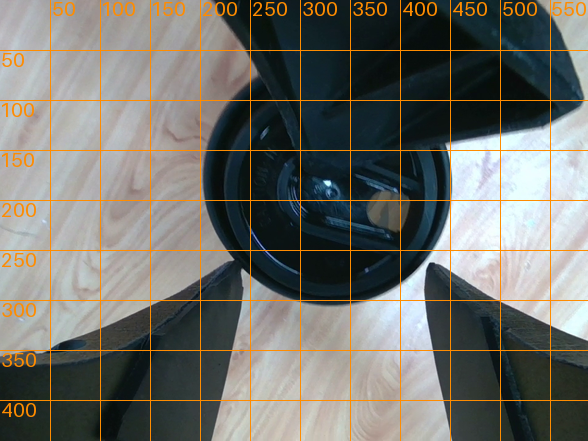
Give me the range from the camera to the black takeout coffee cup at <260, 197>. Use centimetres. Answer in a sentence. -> From the viewpoint of this photo, the black takeout coffee cup at <260, 197> is 13.3 cm away.
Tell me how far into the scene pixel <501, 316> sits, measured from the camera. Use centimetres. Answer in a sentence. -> Pixel <501, 316> is at a depth of 8.8 cm.
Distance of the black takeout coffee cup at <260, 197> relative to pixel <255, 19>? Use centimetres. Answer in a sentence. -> As the crow flies, pixel <255, 19> to the black takeout coffee cup at <260, 197> is 7.2 cm.
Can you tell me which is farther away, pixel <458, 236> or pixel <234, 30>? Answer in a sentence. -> Of pixel <458, 236> and pixel <234, 30>, the camera is farther from pixel <458, 236>.
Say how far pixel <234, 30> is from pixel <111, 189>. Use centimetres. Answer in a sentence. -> A string stretched from pixel <234, 30> to pixel <111, 189> would measure 20.6 cm.
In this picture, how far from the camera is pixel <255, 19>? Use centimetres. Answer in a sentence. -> From the lens, pixel <255, 19> is about 6.6 cm away.
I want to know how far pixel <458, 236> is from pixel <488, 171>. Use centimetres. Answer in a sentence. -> As the crow flies, pixel <458, 236> to pixel <488, 171> is 4.3 cm.
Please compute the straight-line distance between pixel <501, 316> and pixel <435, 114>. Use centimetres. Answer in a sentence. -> Measured point to point, pixel <501, 316> and pixel <435, 114> are 5.0 cm apart.
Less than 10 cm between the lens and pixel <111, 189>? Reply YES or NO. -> NO
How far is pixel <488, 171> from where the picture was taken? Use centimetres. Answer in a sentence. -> Pixel <488, 171> appears at a camera distance of 22.8 cm.
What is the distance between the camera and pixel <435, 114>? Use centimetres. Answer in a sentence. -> The estimated depth of pixel <435, 114> from the camera is 9.0 cm.
